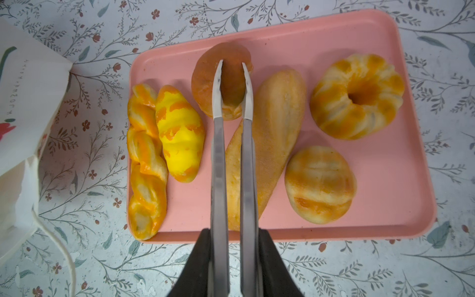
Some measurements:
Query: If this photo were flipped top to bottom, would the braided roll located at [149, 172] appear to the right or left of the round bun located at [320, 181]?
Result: left
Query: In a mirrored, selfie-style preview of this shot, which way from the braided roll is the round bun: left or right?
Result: left
